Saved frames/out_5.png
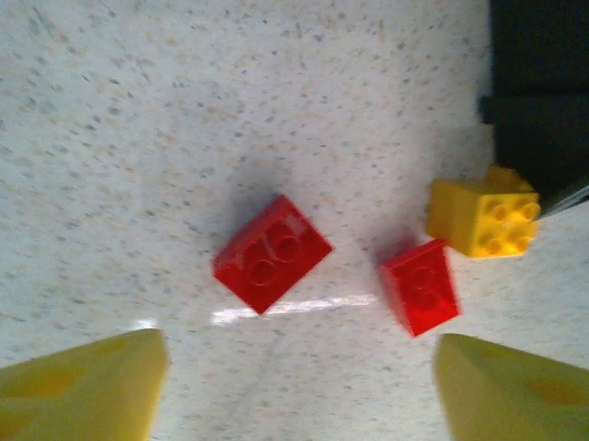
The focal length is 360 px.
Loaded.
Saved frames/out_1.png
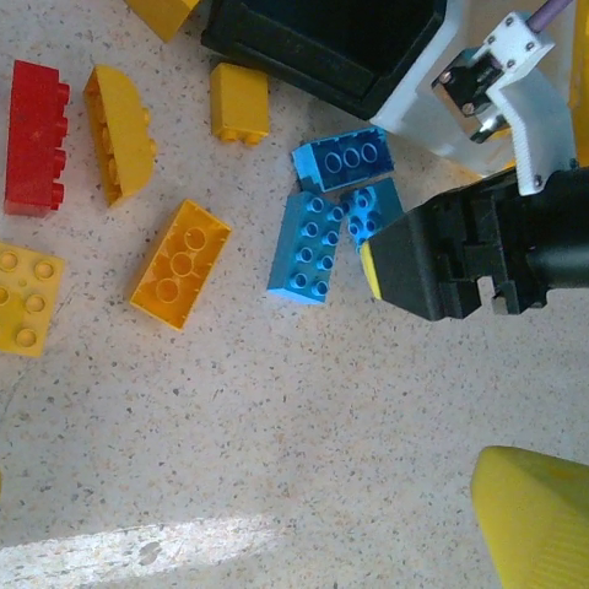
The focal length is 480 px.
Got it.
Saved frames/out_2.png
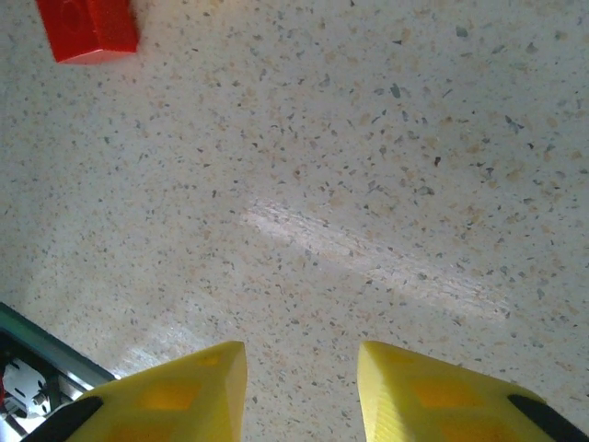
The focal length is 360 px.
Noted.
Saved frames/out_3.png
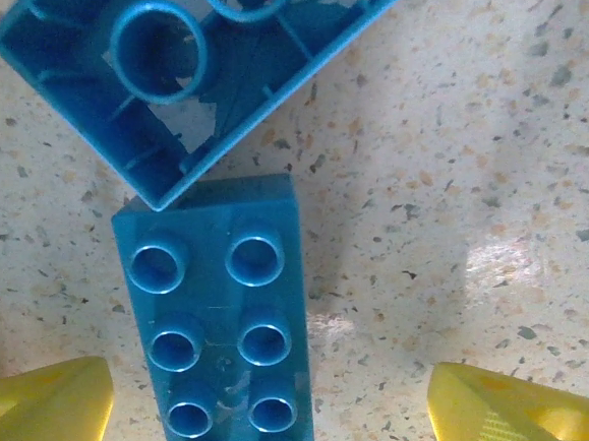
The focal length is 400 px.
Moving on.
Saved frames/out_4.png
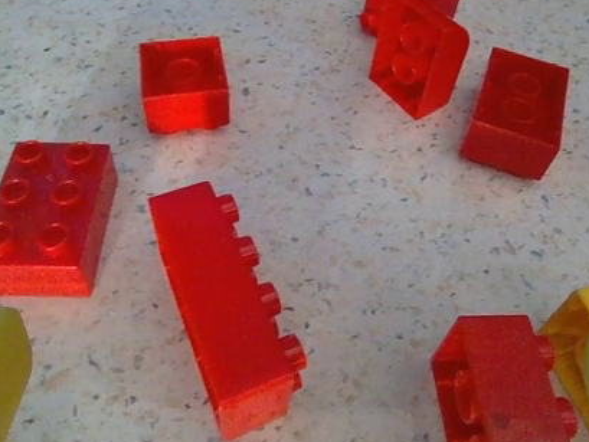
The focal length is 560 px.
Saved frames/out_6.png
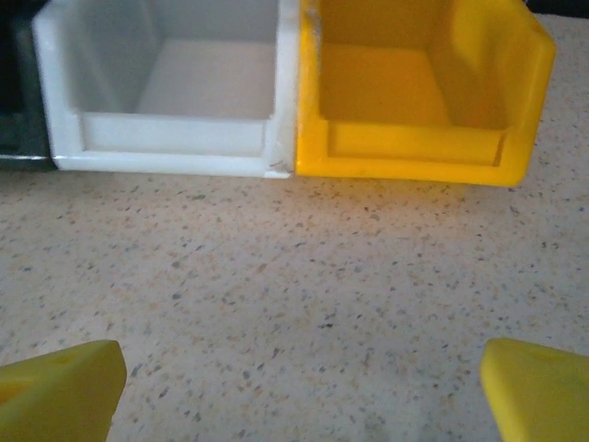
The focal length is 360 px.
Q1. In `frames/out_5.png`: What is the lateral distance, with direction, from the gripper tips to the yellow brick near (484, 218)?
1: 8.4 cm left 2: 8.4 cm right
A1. 2: 8.4 cm right

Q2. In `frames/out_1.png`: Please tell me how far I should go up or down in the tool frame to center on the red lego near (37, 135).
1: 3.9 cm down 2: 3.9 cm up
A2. 2: 3.9 cm up

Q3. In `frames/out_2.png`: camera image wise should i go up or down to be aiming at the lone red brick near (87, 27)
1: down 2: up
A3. 2: up

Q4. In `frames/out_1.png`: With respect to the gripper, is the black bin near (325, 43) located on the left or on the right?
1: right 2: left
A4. 1: right

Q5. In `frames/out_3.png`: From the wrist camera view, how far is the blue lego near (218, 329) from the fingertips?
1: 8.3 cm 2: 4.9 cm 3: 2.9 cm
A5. 3: 2.9 cm

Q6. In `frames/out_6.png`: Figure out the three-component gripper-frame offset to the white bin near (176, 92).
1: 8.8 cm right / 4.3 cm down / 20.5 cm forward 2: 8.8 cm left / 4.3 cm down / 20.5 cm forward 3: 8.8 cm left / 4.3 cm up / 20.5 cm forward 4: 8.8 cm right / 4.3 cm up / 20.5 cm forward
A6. 3: 8.8 cm left / 4.3 cm up / 20.5 cm forward

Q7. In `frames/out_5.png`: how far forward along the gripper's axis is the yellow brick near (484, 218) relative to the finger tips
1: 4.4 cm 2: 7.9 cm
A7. 2: 7.9 cm

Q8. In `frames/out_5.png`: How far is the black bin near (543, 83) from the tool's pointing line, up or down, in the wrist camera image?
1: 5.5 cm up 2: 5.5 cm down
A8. 1: 5.5 cm up

